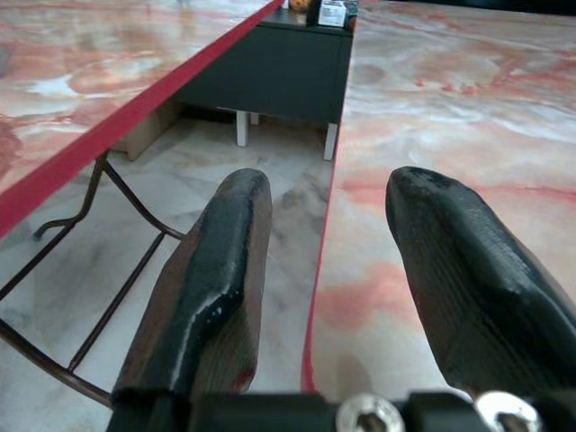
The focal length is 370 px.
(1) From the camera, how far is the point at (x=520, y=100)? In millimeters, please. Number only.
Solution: 327
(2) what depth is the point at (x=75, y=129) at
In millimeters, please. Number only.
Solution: 233
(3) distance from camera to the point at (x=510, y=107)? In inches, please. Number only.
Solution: 12.2
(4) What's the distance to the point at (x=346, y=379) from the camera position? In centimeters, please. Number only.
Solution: 11.2
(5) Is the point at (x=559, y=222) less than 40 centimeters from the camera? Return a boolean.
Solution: True
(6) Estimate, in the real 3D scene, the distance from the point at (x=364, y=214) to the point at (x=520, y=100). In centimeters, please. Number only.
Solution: 25.2
